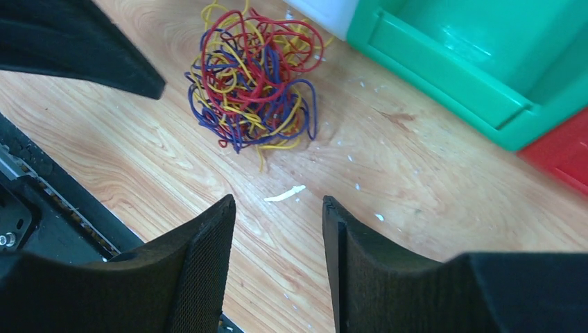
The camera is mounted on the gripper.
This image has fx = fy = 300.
For the green plastic bin located at [493, 55] versus the red plastic bin located at [556, 154] in the camera frame, the vertical direction is up.
Horizontally, the gripper falls on this side of the green plastic bin located at [493, 55] in the photo: left
The gripper backs away from the red plastic bin located at [556, 154] by moving to the left.
